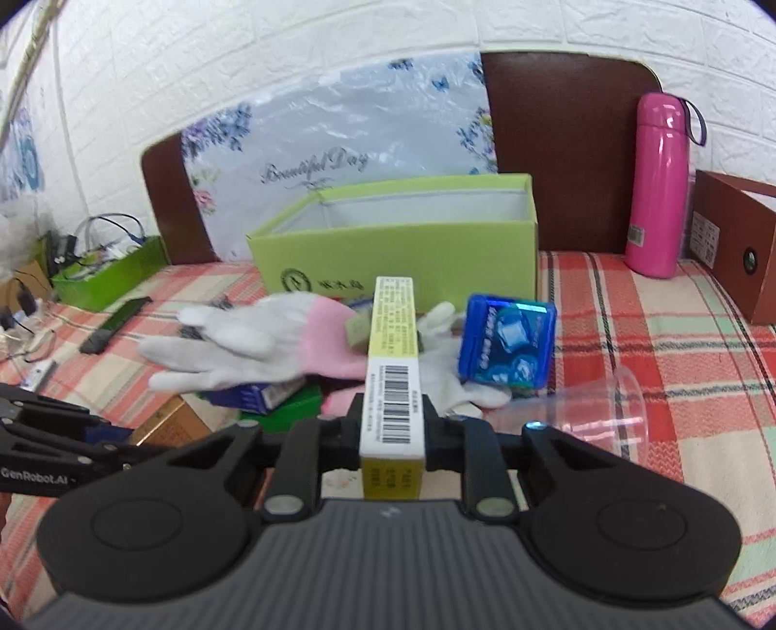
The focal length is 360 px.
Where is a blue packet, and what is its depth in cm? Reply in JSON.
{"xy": [507, 344], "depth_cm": 21.4}
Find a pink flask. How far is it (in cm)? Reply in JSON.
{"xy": [657, 184], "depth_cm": 27.6}
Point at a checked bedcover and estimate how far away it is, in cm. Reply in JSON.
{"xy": [679, 339], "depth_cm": 23.5}
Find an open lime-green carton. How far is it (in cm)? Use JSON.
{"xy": [403, 252], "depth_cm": 30.3}
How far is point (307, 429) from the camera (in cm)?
8.7
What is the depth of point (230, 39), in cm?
39.6
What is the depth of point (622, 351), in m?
0.246
